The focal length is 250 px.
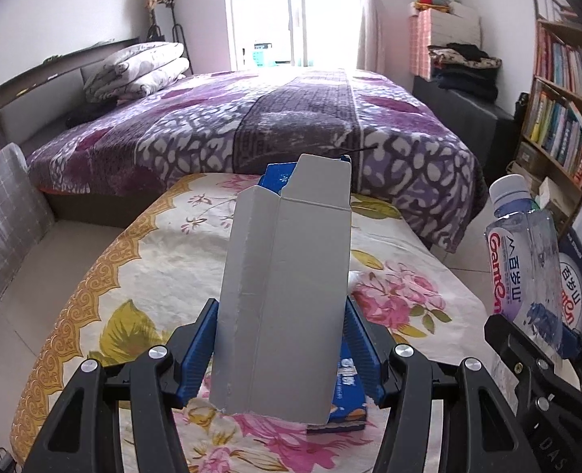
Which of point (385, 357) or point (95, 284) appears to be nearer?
point (385, 357)

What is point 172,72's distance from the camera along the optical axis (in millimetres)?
1346

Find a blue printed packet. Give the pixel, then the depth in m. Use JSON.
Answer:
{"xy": [347, 415], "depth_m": 0.177}

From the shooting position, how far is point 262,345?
0.323ft

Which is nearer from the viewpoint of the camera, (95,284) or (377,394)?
(377,394)

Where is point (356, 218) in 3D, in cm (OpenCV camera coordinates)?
(10.6, -2.9, 39.4)

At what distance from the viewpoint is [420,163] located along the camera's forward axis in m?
0.435

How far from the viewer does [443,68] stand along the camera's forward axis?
1.142 m

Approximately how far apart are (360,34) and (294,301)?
2.438m

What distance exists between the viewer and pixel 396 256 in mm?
337

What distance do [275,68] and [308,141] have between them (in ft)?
4.374

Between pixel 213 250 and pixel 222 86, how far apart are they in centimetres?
95.4

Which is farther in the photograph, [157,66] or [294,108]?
[157,66]

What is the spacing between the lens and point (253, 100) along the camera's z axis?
583 mm

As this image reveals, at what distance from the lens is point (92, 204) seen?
0.703 m

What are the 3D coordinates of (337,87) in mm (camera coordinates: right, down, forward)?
(176, -555, 796)

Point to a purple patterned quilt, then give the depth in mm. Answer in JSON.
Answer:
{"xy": [286, 120], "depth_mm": 497}

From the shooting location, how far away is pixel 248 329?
9.7cm

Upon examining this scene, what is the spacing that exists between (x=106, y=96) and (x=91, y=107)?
0.122 m
